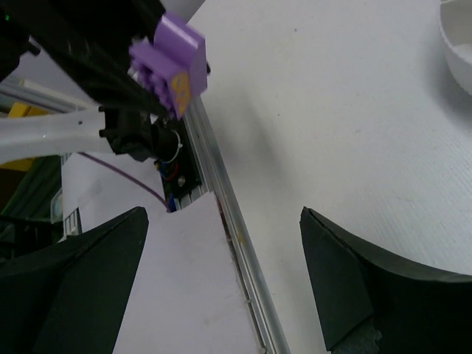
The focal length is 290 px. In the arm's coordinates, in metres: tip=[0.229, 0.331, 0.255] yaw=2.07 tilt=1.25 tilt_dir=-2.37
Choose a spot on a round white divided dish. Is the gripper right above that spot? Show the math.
Round white divided dish: at (456, 11)
Going straight down, the gripper lands at: (363, 238)
Gap right in the image: about 0.117 m
Gap up in the image: about 0.169 m
Image right, in the arm's axes = (cos(yaw), sin(yaw)) = (cos(2.07), sin(2.07)) = (-0.479, 0.878)
Image up, in the arm's axes = (-sin(yaw), cos(yaw)) = (-0.878, -0.479)
Move = gap right * image right + gap up * image up = 0.117 * (-0.479, 0.878) + 0.169 * (-0.878, -0.479) = (-0.204, 0.022) m
Goal = tip + move = (0.229, 0.331) + (-0.204, 0.022) = (0.025, 0.353) m
Length of the move = sqrt((-0.204)^2 + 0.022^2) = 0.205 m
Lined up (within 0.02 m)? 0.205 >= 0.02, so no
